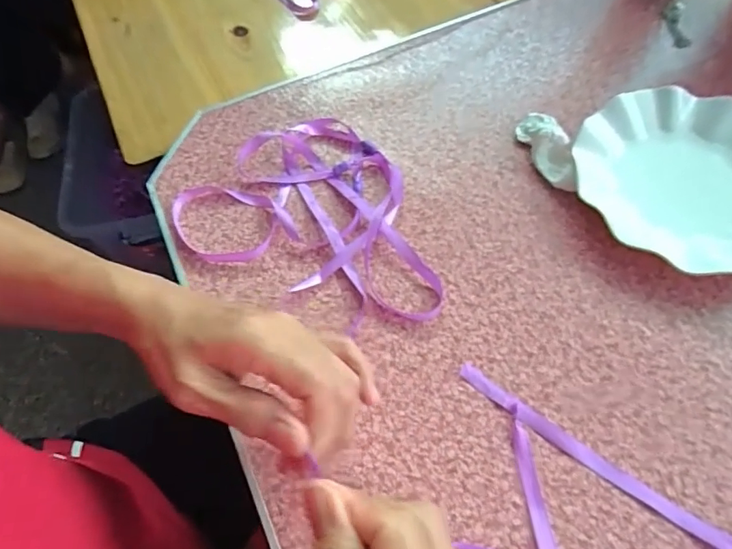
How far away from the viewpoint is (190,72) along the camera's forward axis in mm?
578

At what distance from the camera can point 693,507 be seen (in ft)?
0.971

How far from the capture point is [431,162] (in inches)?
17.11

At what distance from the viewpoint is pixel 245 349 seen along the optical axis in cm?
23.3

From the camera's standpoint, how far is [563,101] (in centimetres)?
46.2

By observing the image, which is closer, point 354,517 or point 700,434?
point 354,517

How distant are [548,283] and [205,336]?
258mm

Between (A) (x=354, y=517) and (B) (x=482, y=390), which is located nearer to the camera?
(A) (x=354, y=517)

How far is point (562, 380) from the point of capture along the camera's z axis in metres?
0.337

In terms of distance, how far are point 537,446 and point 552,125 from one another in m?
0.267

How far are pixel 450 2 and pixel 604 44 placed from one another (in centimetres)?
18.9

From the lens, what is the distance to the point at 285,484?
30.7cm

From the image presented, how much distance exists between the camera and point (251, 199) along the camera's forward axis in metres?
0.421

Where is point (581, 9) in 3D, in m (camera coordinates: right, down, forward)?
(0.234, -0.288, 0.528)

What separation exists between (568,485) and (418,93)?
36.5 cm

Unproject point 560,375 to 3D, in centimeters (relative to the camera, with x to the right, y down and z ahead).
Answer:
(13.5, 7.1, 33.8)

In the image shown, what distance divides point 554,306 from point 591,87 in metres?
0.245

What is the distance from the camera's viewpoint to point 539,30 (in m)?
0.519

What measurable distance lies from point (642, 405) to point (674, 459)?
3.5 centimetres

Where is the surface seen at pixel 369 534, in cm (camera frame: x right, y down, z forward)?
(0.1, 10.6, 19.7)

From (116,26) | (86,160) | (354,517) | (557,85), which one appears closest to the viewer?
(354,517)

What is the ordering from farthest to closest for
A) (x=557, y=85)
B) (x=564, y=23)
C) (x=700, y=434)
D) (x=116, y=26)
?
(x=116, y=26) → (x=564, y=23) → (x=557, y=85) → (x=700, y=434)

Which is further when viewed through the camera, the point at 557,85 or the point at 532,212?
the point at 557,85
